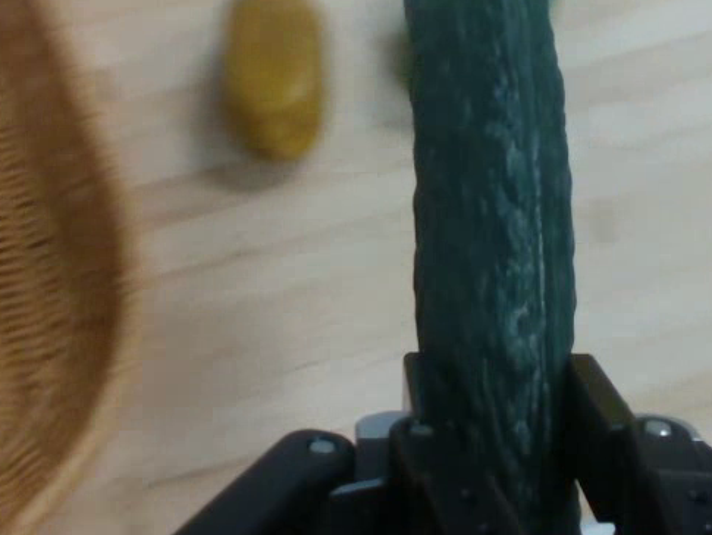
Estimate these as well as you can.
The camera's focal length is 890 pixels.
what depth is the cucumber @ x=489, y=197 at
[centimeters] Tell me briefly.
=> 15.9 centimetres or so.
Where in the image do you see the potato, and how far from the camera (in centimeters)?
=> x=275, y=69, 39.9 centimetres
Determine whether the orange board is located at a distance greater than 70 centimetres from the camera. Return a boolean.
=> I don't see the orange board anywhere in the frame.
